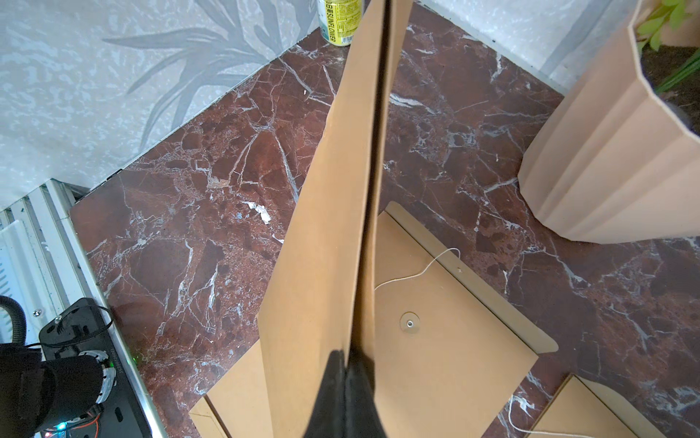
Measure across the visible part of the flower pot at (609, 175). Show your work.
True size ≈ 18.6 cm
Opposite edges: (599, 52), (616, 242)
Size in the image = √((616 - 599)² + (242 - 52)²) = 191 px
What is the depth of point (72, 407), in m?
0.26
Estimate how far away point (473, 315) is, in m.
0.30
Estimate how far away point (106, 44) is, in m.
0.35
